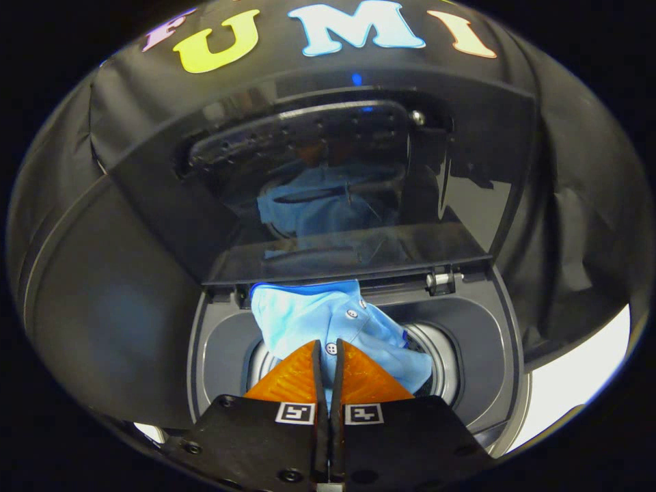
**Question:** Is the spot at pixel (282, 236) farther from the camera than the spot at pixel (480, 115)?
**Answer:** Yes

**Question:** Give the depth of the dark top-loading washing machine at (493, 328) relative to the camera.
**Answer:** Roughly 17.7 cm

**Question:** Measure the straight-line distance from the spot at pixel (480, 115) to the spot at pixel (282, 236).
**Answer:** Roughly 22.3 cm

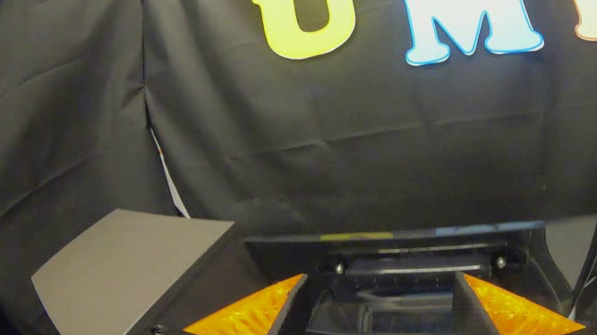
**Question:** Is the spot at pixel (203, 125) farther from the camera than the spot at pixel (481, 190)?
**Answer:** Yes

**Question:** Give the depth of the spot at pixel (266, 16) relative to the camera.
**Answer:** Roughly 80.0 cm

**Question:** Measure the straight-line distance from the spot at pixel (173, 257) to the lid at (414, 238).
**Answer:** Roughly 28.0 cm

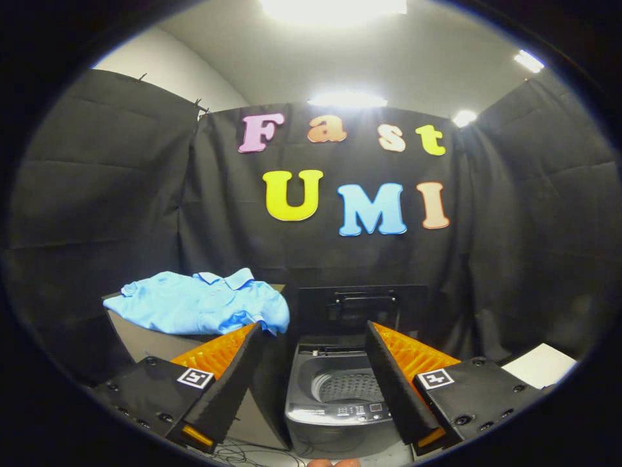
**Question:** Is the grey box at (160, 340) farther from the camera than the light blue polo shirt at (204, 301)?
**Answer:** No

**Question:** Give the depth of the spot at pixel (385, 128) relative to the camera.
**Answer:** Roughly 112.4 cm

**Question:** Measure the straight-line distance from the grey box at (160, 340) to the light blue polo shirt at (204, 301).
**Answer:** Roughly 13.3 cm

